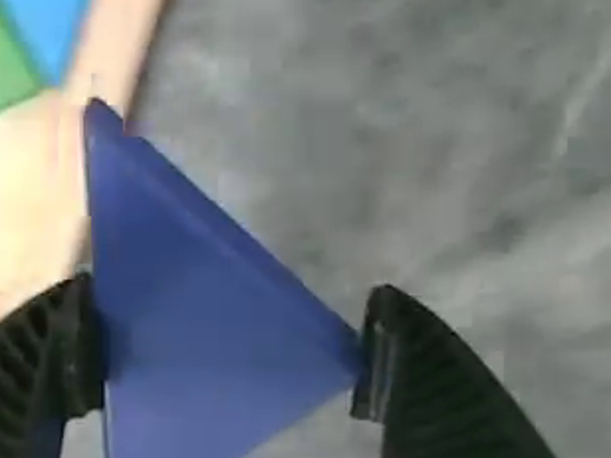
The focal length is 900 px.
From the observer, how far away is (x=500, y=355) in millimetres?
191

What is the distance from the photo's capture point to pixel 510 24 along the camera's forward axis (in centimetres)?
15.8

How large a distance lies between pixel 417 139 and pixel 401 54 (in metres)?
0.017

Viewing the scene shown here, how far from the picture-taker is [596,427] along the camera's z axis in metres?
0.202

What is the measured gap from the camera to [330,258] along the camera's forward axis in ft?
0.582

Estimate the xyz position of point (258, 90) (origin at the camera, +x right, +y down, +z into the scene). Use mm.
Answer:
(-8, -25, 160)

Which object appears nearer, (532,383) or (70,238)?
(70,238)

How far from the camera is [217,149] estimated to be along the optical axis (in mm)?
164

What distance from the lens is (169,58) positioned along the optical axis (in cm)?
15.5

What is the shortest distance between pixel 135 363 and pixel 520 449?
5.4cm

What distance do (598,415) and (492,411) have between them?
0.329 feet

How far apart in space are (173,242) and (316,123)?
2.14 inches

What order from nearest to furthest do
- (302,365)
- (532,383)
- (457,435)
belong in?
(457,435)
(302,365)
(532,383)

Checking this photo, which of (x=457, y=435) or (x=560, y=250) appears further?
(x=560, y=250)

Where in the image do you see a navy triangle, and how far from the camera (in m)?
[195,310], 0.123 m

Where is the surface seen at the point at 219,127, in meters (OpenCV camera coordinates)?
(-0.015, -0.018, 0.162)

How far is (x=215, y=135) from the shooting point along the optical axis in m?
0.163

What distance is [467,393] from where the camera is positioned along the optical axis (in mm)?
113
